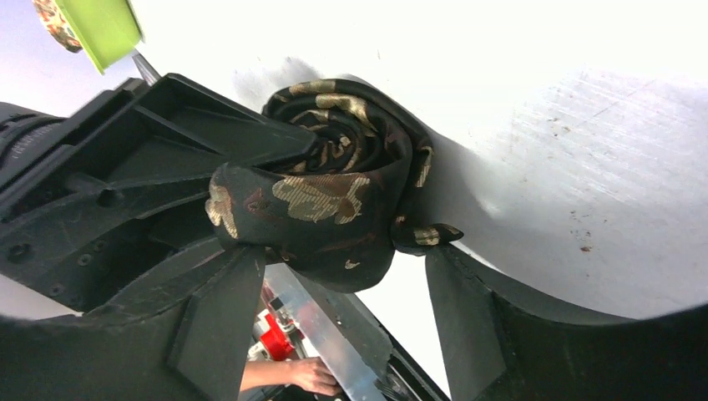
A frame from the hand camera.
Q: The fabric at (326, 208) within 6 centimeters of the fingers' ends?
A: yep
